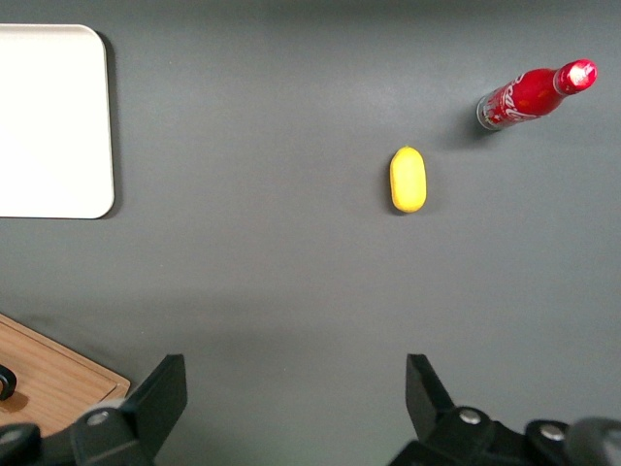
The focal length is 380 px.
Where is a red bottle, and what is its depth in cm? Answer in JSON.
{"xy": [534, 94], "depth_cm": 38.8}
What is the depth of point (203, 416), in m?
0.586
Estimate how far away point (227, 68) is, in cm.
51.4
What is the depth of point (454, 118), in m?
0.517
